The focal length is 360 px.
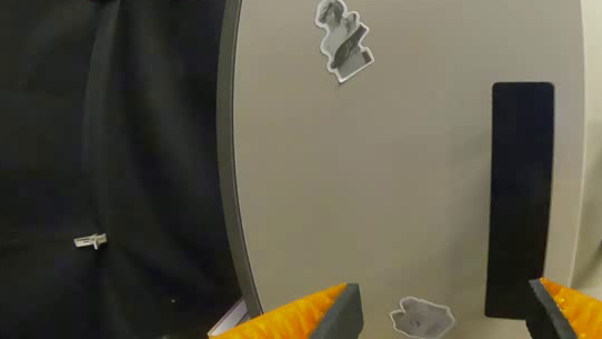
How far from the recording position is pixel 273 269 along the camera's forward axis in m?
0.28

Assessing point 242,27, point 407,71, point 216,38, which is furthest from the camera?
point 216,38

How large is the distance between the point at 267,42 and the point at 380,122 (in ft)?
0.36

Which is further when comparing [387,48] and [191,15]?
[191,15]

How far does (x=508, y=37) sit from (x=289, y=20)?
0.483ft

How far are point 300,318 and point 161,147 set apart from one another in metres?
0.81

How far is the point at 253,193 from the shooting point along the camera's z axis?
0.884 ft

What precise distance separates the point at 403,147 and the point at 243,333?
0.456 feet

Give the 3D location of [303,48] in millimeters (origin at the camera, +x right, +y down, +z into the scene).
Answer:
(-2, -88, 223)

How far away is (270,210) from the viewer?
0.26 m

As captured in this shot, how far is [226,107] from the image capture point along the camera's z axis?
0.891ft

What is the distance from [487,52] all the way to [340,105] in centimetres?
9.4

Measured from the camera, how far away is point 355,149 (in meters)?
0.21

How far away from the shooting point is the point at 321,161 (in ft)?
0.75

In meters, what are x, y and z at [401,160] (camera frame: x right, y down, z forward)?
(0.057, -0.005, 0.195)

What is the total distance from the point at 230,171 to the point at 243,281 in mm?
107

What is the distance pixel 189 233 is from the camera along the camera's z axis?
87.3 centimetres

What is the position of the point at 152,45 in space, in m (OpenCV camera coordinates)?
(-0.413, -0.324, 0.817)

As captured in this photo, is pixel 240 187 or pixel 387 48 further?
pixel 240 187

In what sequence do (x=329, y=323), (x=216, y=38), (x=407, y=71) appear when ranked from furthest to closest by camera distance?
(x=216, y=38) > (x=407, y=71) > (x=329, y=323)

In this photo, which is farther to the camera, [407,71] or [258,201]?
[258,201]

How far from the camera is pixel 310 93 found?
0.23 meters

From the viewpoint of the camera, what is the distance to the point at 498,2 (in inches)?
5.67
